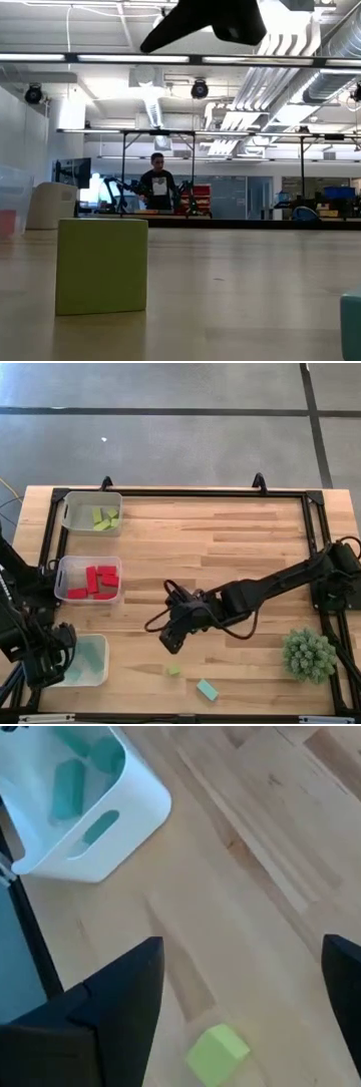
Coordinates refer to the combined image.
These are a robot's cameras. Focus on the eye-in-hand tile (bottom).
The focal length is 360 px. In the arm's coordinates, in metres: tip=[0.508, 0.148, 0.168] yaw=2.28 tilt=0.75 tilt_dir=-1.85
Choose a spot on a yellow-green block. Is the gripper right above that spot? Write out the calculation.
Yellow-green block: pixel (217, 1054)
Going straight down, the gripper lands at: (335, 966)
Gap right in the picture: about -0.077 m
Gap up in the picture: about -0.059 m
Picture right, in the arm's axes = (cos(yaw), sin(yaw)) = (cos(2.28), sin(2.28)) = (-0.651, 0.759)
Picture up, in the arm's axes = (-sin(yaw), cos(yaw)) = (-0.759, -0.651)
Move = gap right * picture right + gap up * picture up = -0.077 * (-0.651, 0.759) + (-0.059) * (-0.759, -0.651) = (0.095, -0.020) m
Goal = tip + move = (0.508, 0.148) + (0.095, -0.020) = (0.603, 0.128) m
Distance to move = sqrt(0.095^2 + (-0.020)^2) = 0.097 m
Lined up (within 0.02 m)? 0.097 >= 0.02, so no
